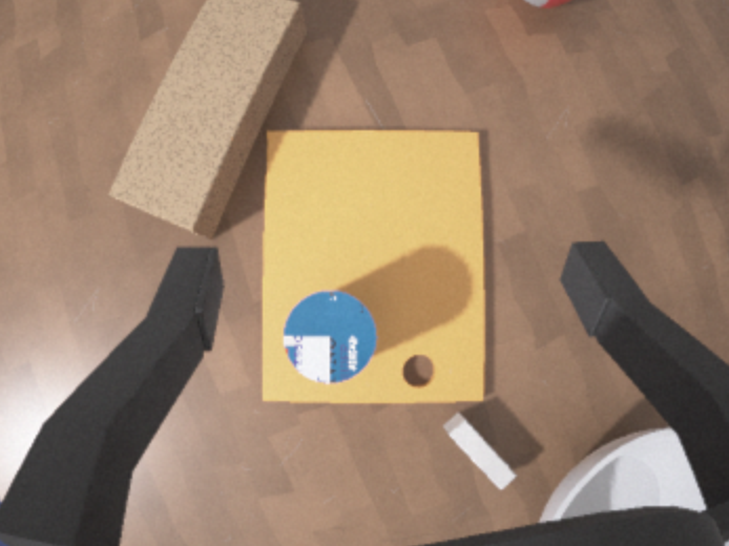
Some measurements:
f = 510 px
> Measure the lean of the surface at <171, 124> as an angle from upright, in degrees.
90°.
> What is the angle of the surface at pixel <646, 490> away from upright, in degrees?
90°.
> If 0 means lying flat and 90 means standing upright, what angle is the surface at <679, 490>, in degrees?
58°.
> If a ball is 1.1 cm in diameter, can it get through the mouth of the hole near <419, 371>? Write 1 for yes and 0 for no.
1
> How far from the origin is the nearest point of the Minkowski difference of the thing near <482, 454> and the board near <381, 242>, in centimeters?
0.8 cm.
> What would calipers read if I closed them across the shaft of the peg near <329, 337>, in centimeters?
4.6 cm.
